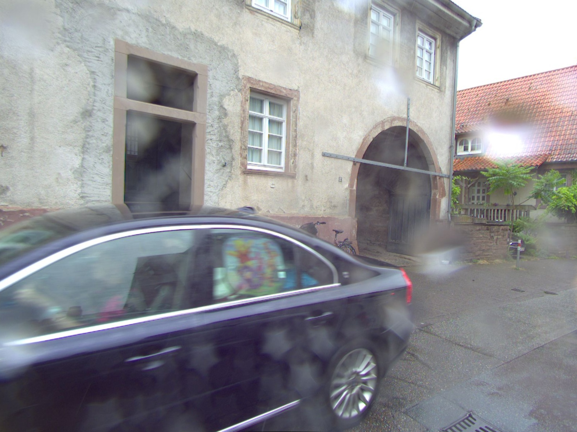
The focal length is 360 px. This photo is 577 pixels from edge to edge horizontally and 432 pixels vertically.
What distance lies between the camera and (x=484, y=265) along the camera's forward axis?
10567 millimetres

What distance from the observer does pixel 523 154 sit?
60.2 feet

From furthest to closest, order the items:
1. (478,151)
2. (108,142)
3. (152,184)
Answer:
(478,151)
(152,184)
(108,142)

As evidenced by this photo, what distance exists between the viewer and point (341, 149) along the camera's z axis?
823 centimetres

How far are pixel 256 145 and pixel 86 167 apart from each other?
10.2 ft

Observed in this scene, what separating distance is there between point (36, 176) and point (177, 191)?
3.14m

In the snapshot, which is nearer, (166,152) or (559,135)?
(166,152)

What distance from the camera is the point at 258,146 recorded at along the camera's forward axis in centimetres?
709

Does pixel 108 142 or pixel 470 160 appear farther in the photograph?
pixel 470 160

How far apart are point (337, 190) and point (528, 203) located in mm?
13494

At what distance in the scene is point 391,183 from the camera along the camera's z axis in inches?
475

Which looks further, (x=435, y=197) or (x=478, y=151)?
(x=478, y=151)

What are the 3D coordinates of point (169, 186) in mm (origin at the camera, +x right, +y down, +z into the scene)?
(-2577, -621, 7664)

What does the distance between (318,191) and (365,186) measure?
5.74 metres

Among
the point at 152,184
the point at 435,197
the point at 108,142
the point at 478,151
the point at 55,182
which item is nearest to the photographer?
the point at 55,182

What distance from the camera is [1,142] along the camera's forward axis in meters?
4.47

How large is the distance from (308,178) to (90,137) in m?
4.22

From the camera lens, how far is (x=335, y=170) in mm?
8172

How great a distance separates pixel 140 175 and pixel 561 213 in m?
17.0

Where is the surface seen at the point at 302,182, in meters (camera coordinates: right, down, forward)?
(0.29, -0.68, 7.54)

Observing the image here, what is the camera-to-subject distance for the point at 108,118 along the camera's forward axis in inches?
204

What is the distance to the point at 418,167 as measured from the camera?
11.2 m

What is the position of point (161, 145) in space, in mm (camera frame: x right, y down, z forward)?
(-2700, -1434, 7495)
